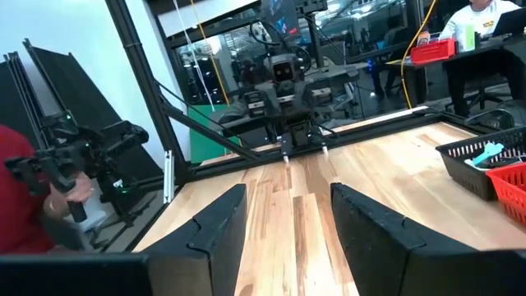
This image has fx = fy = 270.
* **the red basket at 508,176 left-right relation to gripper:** Right
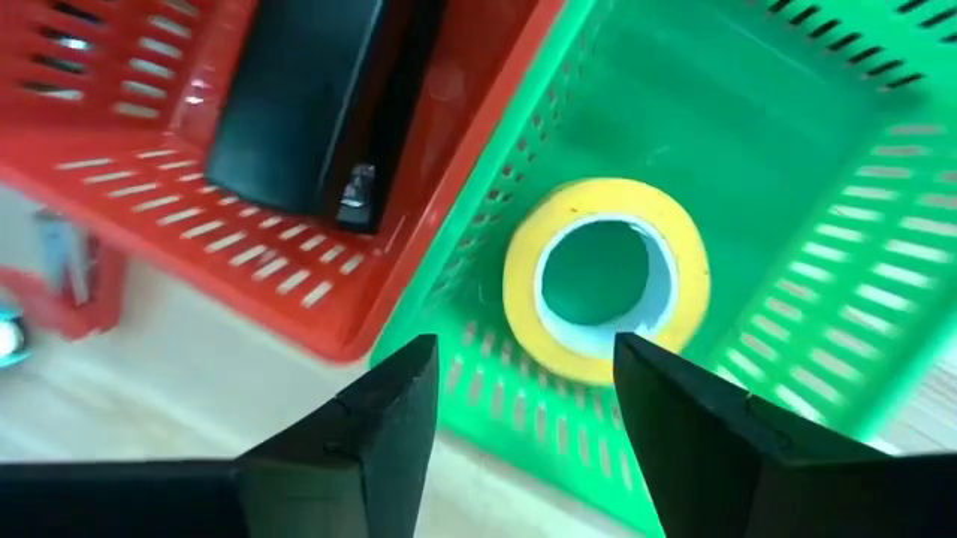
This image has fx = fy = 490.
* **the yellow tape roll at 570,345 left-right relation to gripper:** Right
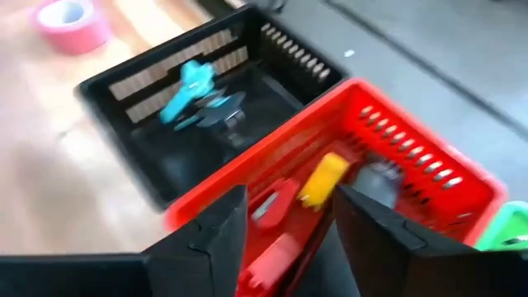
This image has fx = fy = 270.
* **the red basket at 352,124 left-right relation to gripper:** Right
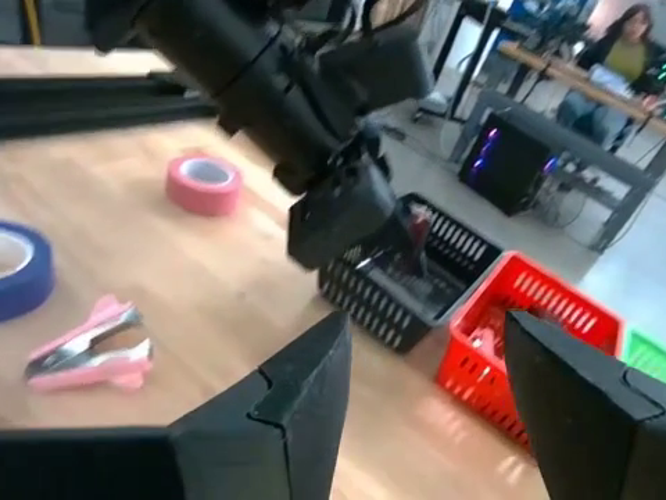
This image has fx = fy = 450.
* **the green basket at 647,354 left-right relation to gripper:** Right
